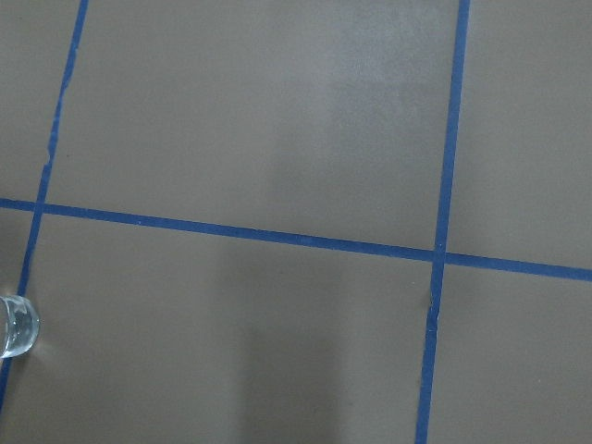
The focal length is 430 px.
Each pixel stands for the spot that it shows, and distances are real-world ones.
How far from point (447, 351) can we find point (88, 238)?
36.1 cm

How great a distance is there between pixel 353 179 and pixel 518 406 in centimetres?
24.3

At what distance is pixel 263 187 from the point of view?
41.6 cm

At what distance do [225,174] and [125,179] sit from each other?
0.343ft

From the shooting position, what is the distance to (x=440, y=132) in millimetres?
402

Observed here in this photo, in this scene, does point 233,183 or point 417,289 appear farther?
point 233,183

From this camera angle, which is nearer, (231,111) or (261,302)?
(261,302)

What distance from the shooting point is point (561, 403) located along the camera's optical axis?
360 millimetres

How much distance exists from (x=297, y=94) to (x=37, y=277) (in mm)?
320

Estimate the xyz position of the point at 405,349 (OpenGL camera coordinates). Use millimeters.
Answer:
(97, -115, -381)

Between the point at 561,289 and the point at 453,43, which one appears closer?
the point at 561,289

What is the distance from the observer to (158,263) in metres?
0.419

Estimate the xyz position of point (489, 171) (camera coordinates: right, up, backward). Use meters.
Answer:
(0.177, 0.045, -0.392)

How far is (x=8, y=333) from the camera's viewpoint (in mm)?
392

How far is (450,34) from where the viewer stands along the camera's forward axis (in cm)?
41.4

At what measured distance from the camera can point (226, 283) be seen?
408mm

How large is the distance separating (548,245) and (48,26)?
1.832 ft

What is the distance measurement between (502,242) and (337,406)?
208mm

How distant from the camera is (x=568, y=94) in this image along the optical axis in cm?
39.3

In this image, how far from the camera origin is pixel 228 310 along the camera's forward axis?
0.405 metres

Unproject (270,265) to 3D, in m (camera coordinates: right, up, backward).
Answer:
(-0.025, -0.043, -0.406)
